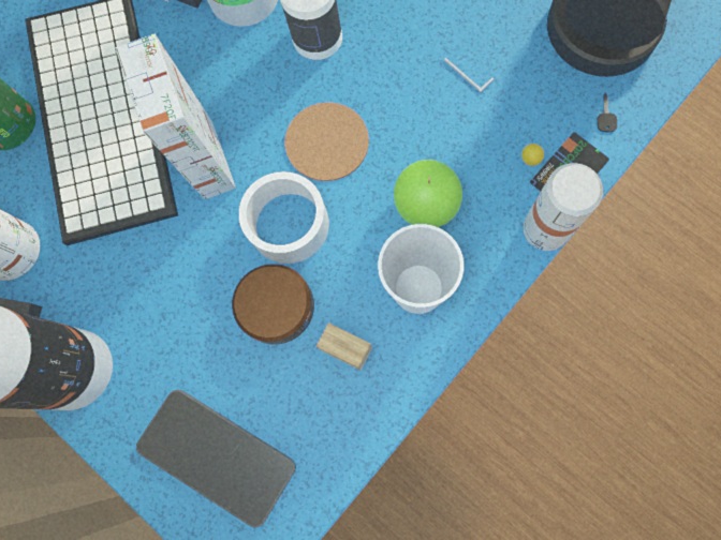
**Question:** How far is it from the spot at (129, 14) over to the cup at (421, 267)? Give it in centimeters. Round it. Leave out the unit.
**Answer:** 48

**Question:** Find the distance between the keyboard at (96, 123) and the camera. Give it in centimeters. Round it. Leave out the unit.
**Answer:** 76

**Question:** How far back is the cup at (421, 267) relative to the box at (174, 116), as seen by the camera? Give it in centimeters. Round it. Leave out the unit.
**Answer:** 13

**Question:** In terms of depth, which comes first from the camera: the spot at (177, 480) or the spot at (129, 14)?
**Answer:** spot at (177, 480)

